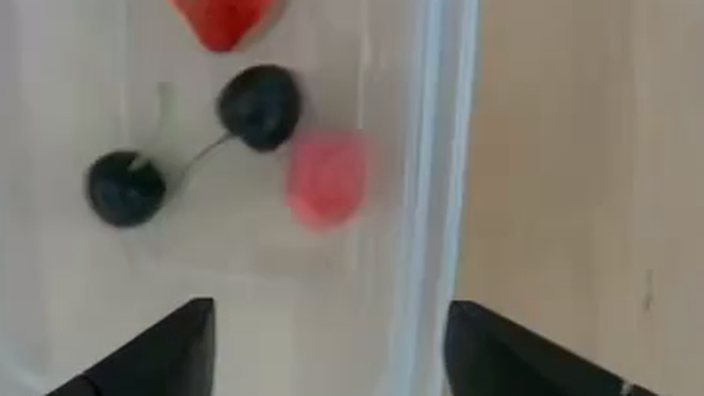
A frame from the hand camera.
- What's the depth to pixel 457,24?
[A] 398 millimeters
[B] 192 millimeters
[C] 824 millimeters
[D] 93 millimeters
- B
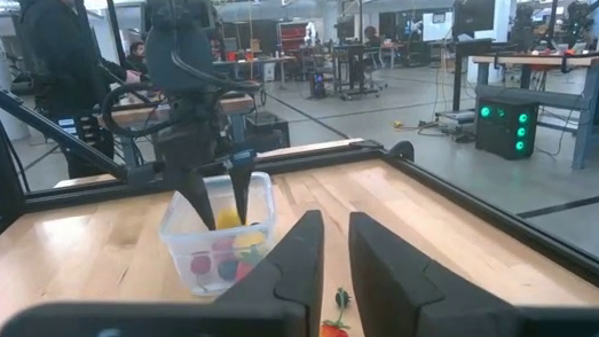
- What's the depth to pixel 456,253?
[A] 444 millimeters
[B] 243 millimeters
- A
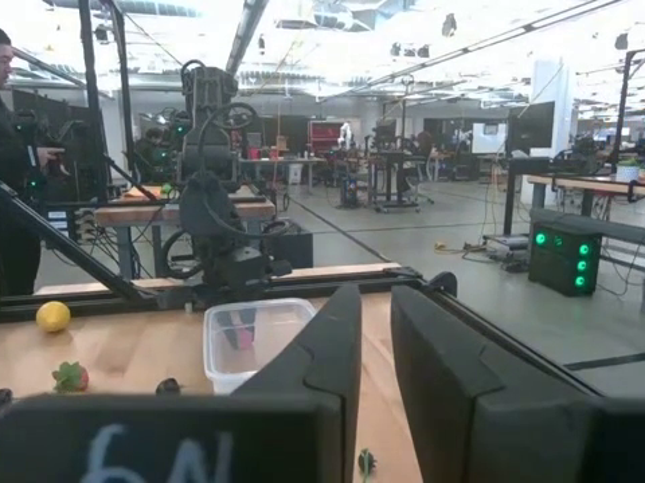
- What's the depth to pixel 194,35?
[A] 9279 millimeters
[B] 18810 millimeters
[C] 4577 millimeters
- C
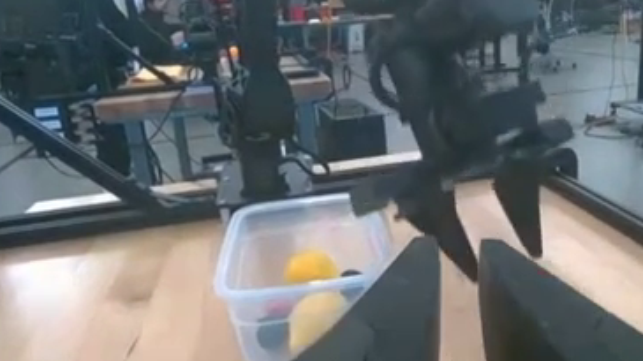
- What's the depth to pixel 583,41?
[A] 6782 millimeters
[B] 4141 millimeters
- B
